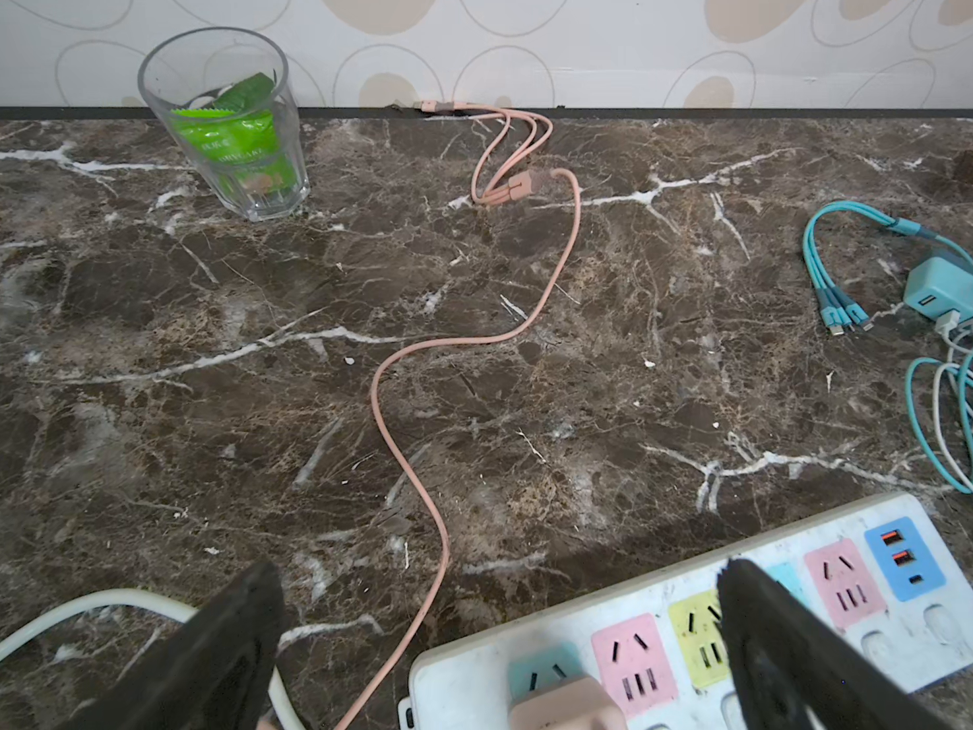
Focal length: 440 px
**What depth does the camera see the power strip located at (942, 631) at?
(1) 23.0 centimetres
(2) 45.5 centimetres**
(1) 23.0 centimetres

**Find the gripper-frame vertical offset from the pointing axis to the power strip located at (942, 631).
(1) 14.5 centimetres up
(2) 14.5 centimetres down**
(2) 14.5 centimetres down

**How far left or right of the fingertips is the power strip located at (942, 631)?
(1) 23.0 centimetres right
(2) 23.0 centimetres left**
(1) 23.0 centimetres right

